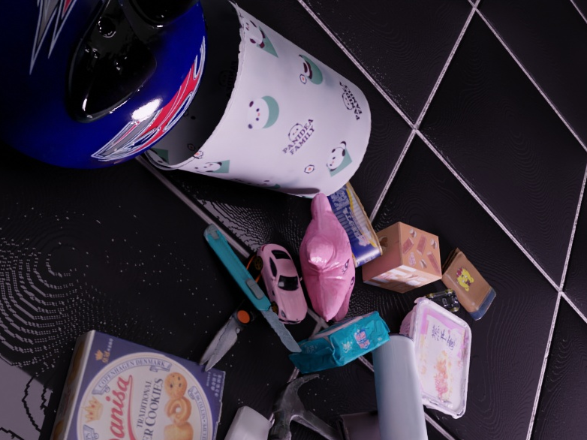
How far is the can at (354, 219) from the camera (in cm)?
108.2
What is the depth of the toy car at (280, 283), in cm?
95.7
